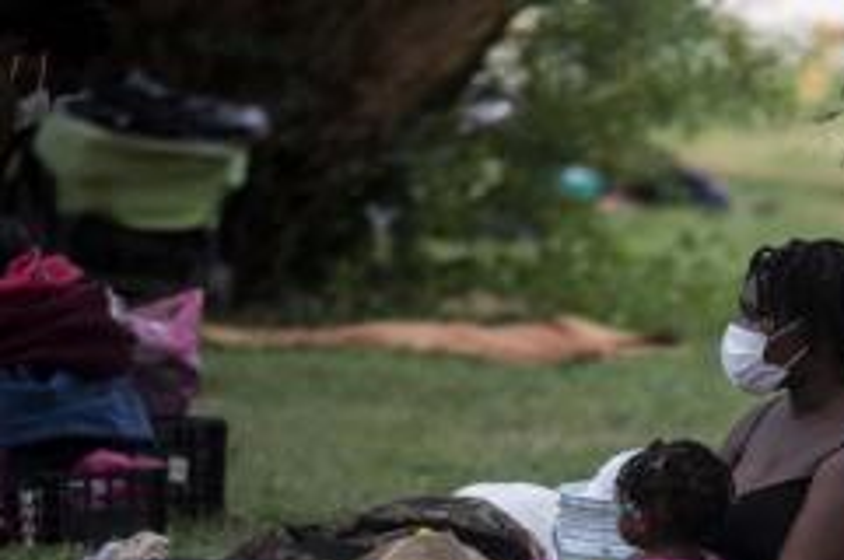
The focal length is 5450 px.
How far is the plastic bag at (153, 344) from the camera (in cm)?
1606.5
